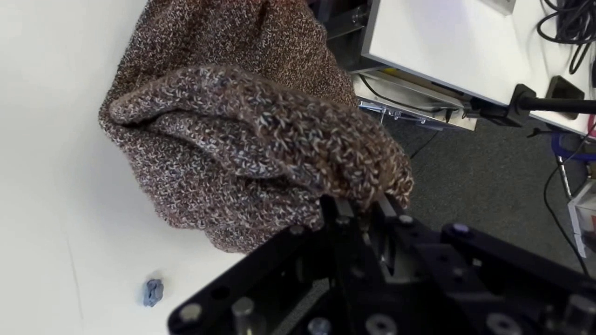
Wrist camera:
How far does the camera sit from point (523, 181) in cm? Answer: around 205.5 cm
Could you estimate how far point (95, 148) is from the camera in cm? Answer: around 42.6 cm
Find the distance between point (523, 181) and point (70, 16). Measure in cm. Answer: around 243.6 cm
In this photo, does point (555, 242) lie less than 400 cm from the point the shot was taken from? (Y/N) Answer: Y
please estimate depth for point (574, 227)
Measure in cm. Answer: around 229.0 cm
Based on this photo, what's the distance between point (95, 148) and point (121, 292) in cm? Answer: around 21.6 cm
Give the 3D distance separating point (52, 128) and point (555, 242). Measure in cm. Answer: around 296.6 cm
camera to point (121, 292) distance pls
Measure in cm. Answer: around 47.2 cm
